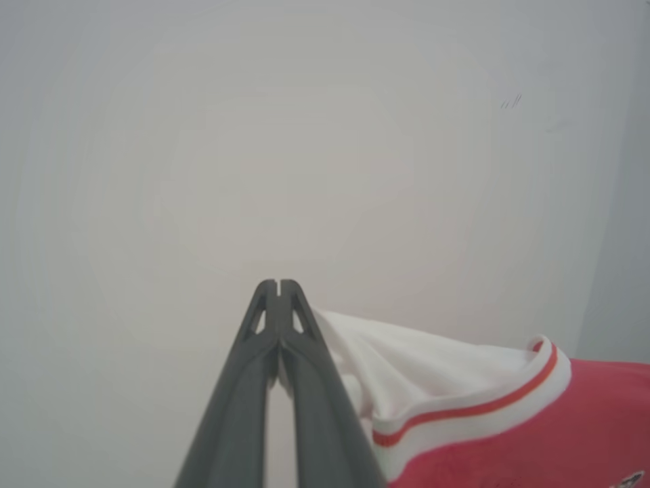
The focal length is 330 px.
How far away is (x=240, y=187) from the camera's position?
15.64 inches

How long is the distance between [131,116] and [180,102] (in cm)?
5.8

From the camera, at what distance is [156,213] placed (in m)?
0.370

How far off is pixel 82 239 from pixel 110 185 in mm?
69

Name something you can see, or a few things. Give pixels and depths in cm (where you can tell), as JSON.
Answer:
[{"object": "pale wall", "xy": [122, 169], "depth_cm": 34.9}, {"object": "red-and-white striped trim band", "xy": [474, 409]}, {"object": "garment", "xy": [560, 433]}]

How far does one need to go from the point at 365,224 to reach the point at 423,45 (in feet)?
0.798

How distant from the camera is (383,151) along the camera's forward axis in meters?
0.447

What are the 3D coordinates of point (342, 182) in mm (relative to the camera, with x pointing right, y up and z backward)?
(22, 80, -438)

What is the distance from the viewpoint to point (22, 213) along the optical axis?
0.318 meters

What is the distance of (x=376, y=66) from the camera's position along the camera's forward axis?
16.84 inches

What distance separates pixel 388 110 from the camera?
440mm

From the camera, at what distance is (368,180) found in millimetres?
446

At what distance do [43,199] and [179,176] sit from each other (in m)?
0.148

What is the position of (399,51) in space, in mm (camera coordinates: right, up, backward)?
(96, 247, -433)

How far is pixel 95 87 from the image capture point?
33.0 centimetres
